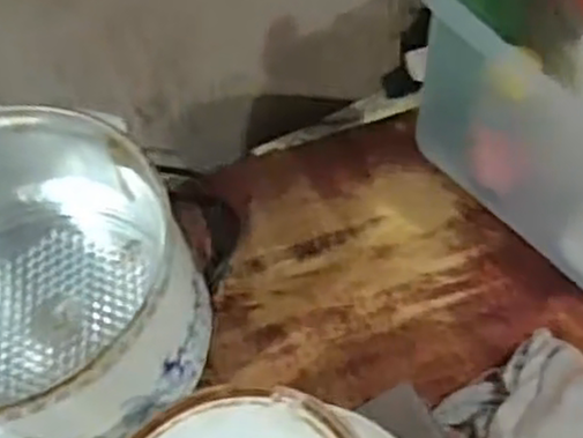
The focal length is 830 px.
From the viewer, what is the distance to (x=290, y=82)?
0.850 metres

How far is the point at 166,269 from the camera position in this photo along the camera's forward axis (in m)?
0.562

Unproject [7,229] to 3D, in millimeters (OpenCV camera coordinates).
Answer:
(-222, 11, 702)

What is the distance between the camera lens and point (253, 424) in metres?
0.500

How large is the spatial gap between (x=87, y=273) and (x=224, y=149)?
24.8 cm

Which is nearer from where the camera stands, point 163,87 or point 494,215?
point 494,215

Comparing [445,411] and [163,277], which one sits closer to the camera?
[163,277]

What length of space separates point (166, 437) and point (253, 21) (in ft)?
1.424

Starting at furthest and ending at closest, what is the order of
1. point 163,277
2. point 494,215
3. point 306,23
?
1. point 306,23
2. point 494,215
3. point 163,277

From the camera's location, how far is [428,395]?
64.6 cm

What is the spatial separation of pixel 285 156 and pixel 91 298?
0.224 m

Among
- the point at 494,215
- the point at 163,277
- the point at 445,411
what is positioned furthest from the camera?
the point at 494,215

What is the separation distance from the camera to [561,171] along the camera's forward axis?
0.625 meters

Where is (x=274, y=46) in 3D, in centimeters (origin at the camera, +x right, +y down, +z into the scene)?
(-1.3, -16.1, 82.4)

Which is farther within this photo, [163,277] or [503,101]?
[503,101]

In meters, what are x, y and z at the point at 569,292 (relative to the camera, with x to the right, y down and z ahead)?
(0.235, 0.062, 0.675)

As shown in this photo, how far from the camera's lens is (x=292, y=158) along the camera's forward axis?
786 mm

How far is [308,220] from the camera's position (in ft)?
2.450

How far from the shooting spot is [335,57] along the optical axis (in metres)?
0.844

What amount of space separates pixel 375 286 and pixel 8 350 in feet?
0.958

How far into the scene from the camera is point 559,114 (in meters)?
0.599

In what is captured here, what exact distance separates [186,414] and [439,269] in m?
0.276

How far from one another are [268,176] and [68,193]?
0.604ft
